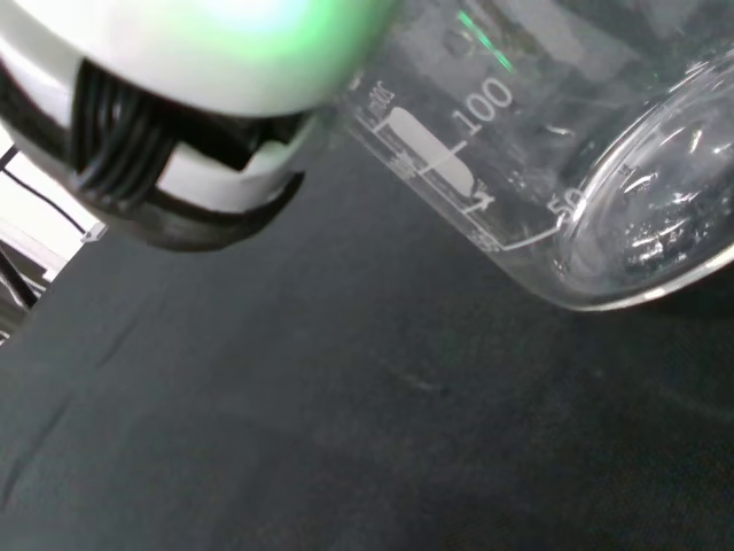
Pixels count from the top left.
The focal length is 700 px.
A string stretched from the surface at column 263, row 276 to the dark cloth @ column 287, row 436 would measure 90 millimetres.
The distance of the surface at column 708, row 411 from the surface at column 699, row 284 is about 25 millimetres.
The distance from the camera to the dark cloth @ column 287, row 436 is 181 millimetres.
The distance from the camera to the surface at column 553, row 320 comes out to 140 millimetres.
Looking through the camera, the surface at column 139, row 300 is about 350 millimetres away.
